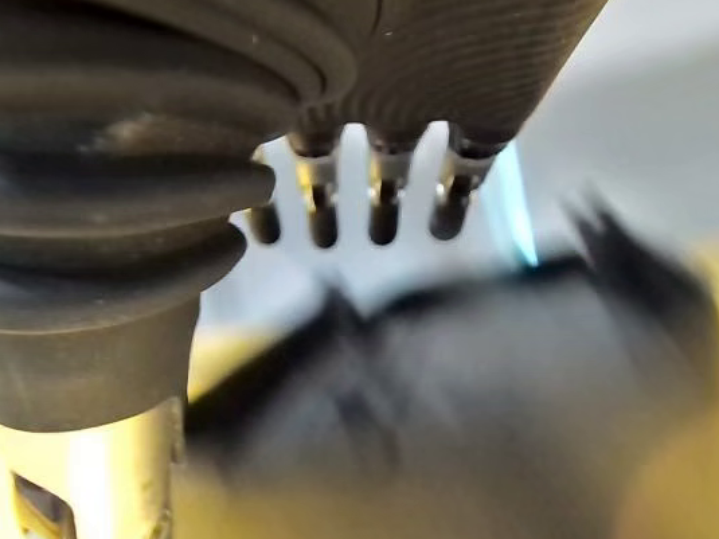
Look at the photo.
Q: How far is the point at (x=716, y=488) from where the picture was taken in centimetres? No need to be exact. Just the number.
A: 14
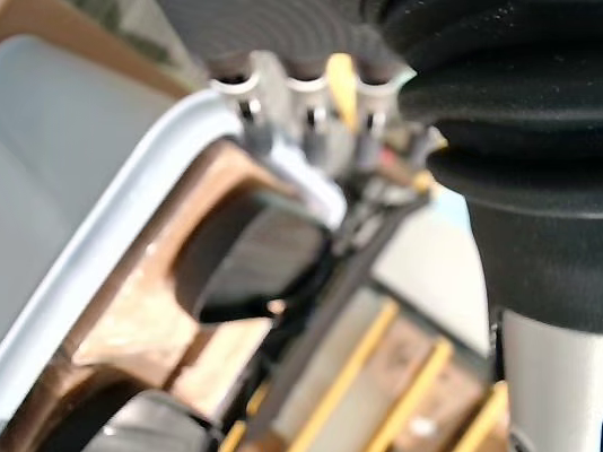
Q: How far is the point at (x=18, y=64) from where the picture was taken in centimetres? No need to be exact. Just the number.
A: 34
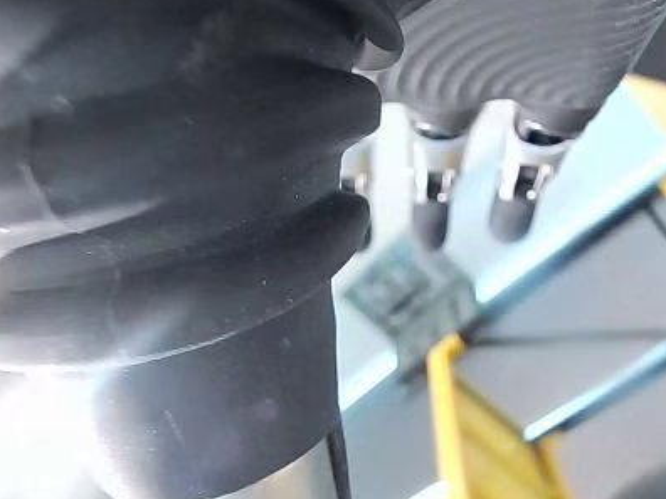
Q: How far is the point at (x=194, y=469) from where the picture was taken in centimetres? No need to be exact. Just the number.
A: 8
